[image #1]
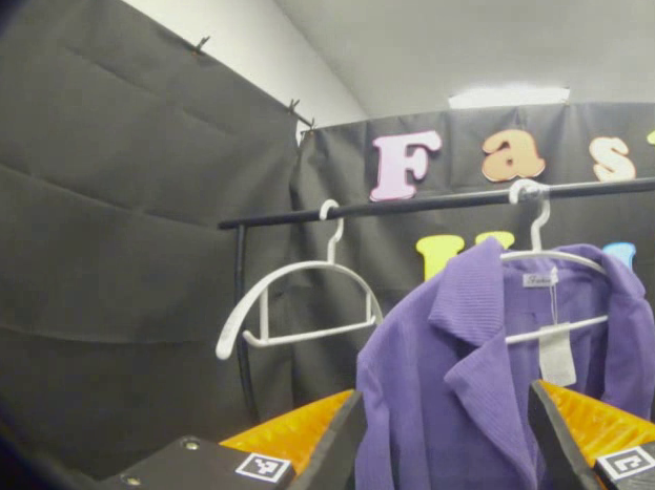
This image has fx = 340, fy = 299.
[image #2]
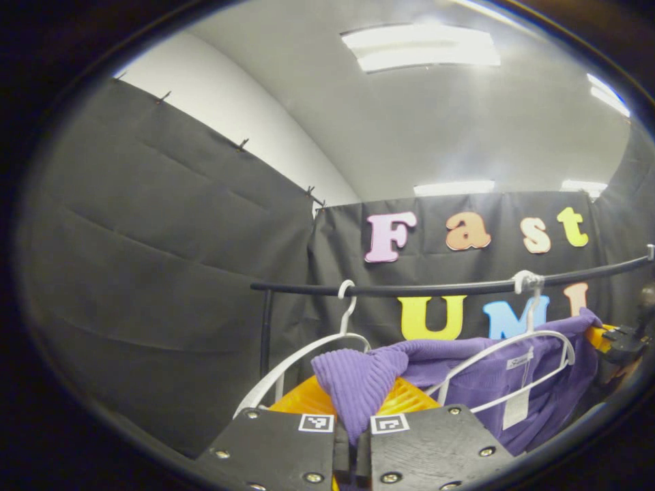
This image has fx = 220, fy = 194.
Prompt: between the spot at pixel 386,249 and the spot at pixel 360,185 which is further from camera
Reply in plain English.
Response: I'd go with the spot at pixel 360,185.

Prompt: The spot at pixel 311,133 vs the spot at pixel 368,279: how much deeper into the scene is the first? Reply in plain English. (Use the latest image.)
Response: About 1.30m further away.

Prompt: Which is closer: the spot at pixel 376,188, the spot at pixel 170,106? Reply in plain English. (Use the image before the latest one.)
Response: The spot at pixel 170,106, it seems.

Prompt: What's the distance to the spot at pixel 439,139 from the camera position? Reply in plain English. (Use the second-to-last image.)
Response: It's about 1.20m away.

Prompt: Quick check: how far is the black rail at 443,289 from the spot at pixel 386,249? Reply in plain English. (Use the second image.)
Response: It comes to 0.87m.

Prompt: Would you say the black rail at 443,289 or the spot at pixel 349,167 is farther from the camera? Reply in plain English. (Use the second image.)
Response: The spot at pixel 349,167 is further away.

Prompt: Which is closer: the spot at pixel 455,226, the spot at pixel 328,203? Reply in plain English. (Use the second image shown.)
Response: The closer one is the spot at pixel 455,226.

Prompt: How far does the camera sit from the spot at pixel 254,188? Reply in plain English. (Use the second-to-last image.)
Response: It's about 1.28m away.

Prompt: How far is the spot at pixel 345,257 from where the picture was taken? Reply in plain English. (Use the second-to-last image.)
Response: Roughly 1.24m from the viewpoint.

